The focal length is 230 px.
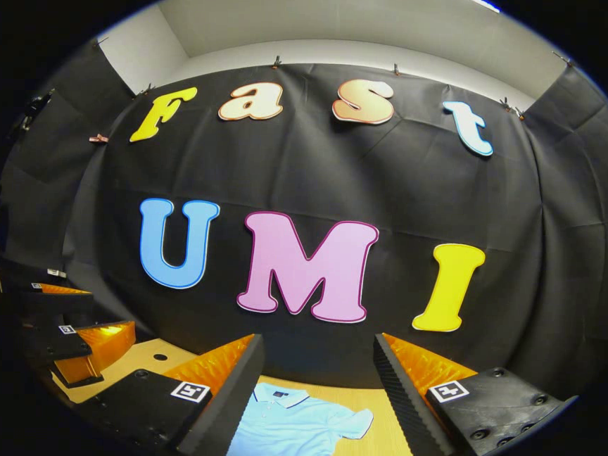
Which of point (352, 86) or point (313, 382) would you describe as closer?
point (313, 382)

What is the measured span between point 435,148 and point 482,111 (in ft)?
1.441

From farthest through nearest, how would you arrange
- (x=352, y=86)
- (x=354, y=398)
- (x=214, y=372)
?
(x=352, y=86), (x=354, y=398), (x=214, y=372)

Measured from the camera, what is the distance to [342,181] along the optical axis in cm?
61.8

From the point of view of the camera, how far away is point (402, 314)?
54.6 cm

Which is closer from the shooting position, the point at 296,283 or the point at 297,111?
the point at 296,283

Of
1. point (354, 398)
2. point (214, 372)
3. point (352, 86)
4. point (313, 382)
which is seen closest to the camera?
point (214, 372)

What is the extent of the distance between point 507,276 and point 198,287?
3.270 ft

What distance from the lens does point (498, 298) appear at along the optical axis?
48.5 cm

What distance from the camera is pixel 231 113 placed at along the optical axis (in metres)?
0.688

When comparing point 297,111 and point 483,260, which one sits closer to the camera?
point 483,260

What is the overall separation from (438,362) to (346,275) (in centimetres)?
50.1

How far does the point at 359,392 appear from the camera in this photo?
546 mm

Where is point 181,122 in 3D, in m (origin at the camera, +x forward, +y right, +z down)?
(0.682, -0.480, -0.465)

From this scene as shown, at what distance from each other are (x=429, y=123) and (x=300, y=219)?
1.928 feet

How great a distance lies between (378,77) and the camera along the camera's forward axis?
68.8 centimetres

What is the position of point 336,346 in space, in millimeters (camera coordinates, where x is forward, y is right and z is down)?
(570, 91, 394)

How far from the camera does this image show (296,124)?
0.665 meters

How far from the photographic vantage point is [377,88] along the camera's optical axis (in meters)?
0.673

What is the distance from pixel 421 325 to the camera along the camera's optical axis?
0.530m

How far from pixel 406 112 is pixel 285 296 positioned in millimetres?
793

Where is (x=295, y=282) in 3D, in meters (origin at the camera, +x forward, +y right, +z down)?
(0.588, -0.023, 0.166)

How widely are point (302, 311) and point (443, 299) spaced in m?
0.412
